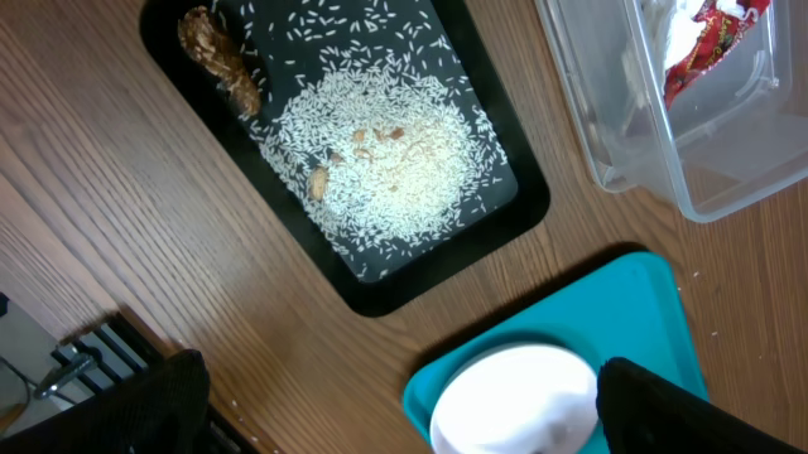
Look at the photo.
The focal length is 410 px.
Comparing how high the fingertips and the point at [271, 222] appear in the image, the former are lower.
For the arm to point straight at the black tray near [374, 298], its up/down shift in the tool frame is 14 centimetres down.
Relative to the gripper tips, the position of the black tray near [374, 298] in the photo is higher.
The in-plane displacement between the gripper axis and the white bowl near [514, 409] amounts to 12 centimetres to the right and 31 centimetres down.
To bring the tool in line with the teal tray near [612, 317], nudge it right.
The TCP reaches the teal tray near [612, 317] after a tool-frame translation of 22 centimetres to the right, 20 centimetres down and 28 centimetres forward.
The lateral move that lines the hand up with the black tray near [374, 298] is 3 centimetres to the left.
